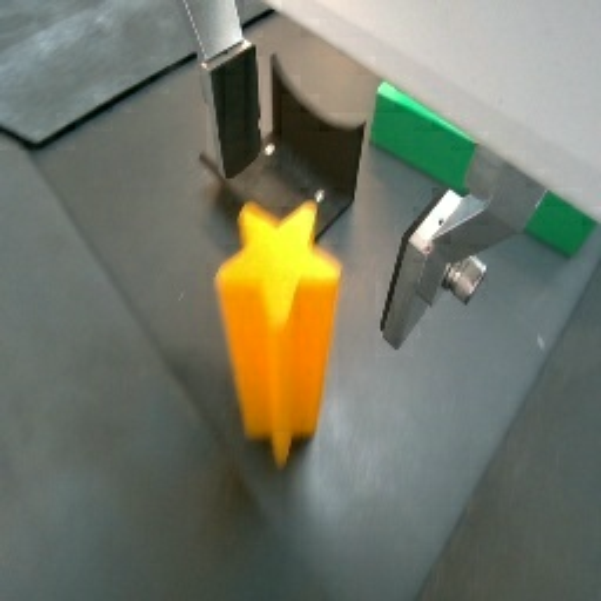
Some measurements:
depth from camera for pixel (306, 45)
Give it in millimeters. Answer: Maybe 519 mm.
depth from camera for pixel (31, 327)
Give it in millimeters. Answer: Maybe 243 mm.
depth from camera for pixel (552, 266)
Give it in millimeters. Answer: Maybe 355 mm.
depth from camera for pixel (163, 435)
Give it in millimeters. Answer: Maybe 243 mm.
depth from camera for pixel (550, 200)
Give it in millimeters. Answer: Maybe 345 mm.
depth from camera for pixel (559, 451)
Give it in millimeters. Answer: Maybe 243 mm.
